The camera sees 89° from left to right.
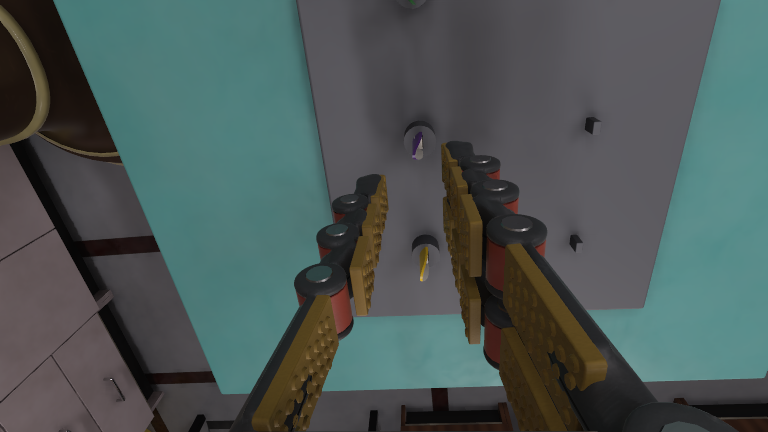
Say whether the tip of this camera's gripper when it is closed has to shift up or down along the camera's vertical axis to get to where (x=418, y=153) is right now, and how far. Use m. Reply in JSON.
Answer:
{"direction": "up", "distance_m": 0.030}

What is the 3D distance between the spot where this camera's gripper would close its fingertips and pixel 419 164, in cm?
7.6

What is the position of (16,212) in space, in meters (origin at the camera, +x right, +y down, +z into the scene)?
(-0.970, -0.009, 1.040)

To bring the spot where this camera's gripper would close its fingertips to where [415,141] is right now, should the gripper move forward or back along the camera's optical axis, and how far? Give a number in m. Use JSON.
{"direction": "forward", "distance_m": 0.039}

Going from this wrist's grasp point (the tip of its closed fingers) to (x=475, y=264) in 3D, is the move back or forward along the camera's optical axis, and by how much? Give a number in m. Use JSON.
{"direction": "back", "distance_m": 0.057}

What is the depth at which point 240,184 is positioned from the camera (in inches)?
10.25

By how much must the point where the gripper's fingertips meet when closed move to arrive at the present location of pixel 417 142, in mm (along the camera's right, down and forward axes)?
(4, -35, 34)

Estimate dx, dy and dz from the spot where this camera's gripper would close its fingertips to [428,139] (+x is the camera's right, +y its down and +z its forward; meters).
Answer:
(0.012, -0.039, 0.051)

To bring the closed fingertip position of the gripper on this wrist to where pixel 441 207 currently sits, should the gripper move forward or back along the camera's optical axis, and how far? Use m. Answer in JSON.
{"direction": "forward", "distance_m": 0.082}

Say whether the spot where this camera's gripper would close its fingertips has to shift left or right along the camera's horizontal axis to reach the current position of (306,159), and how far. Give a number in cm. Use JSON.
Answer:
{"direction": "left", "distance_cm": 6.2}

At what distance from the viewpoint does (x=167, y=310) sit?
4.522 ft

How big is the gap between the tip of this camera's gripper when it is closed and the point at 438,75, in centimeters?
8.8

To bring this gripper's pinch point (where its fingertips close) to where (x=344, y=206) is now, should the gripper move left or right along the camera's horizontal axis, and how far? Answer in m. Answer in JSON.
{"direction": "left", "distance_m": 0.029}

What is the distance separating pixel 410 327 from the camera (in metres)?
0.306

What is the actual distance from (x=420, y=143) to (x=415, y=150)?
0.77 inches

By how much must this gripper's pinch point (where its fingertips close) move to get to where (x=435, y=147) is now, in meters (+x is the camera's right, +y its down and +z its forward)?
(0.017, -0.037, 0.065)

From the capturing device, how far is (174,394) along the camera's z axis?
1576mm

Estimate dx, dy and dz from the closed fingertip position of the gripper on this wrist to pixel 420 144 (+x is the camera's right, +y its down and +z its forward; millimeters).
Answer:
(7, -36, 48)
